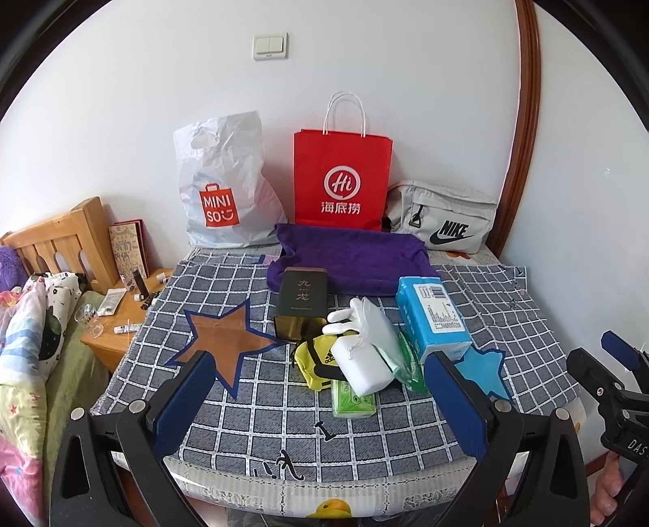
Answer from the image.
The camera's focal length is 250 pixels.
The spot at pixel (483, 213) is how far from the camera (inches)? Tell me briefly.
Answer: It's about 23.4 inches away.
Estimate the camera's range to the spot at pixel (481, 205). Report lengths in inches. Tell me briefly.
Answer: The depth is 23.2 inches.
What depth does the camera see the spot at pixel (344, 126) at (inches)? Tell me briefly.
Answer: Looks like 22.4 inches.
